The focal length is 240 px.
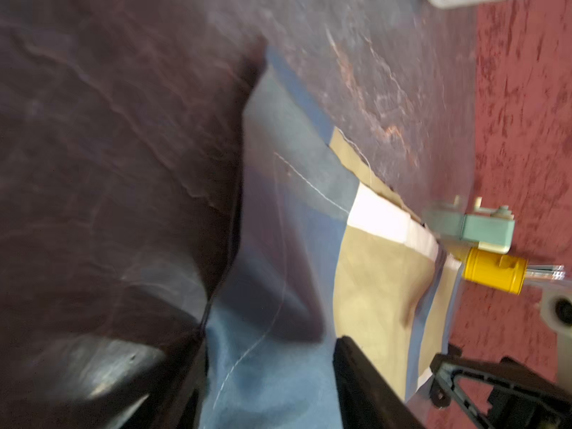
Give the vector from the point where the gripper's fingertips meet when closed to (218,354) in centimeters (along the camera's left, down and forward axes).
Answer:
(2.1, 0.4, 0.1)

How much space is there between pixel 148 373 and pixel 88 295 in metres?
0.036

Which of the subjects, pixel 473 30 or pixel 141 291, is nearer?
pixel 141 291

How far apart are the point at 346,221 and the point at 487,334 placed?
905 millimetres

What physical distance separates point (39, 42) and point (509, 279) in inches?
36.05

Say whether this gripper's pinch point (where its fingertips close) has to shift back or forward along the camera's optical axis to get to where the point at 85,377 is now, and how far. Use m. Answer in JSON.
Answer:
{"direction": "back", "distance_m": 0.028}

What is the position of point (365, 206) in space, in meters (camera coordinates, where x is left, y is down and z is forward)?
(-0.057, -0.006, 0.178)

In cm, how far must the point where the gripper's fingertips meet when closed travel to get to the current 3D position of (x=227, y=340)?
1.8

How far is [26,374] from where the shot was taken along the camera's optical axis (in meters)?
0.058

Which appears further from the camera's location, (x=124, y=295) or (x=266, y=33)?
(x=266, y=33)

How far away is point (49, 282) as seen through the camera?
0.058 m

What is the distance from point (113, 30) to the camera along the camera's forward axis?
0.059 meters

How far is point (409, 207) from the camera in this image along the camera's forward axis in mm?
263

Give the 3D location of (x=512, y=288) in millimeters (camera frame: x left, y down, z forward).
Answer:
(-594, 183, 674)

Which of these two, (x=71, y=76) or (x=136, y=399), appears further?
(x=136, y=399)

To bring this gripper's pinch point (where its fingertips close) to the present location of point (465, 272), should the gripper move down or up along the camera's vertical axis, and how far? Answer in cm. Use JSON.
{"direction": "down", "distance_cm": 10.9}

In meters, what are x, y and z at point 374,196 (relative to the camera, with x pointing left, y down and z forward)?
(-0.067, -0.013, 0.188)

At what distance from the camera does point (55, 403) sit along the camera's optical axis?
63mm

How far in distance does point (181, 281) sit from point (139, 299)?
14mm

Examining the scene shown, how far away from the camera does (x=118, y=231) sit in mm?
68

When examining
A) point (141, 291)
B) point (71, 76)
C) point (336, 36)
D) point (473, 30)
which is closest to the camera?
point (71, 76)

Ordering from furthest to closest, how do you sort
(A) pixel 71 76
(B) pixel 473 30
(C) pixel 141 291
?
1. (B) pixel 473 30
2. (C) pixel 141 291
3. (A) pixel 71 76

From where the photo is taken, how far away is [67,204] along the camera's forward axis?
58 millimetres

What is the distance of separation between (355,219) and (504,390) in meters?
0.183

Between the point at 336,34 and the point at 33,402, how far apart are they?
177 mm

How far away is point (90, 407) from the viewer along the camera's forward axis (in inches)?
2.75

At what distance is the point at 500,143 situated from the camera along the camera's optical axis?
487 millimetres
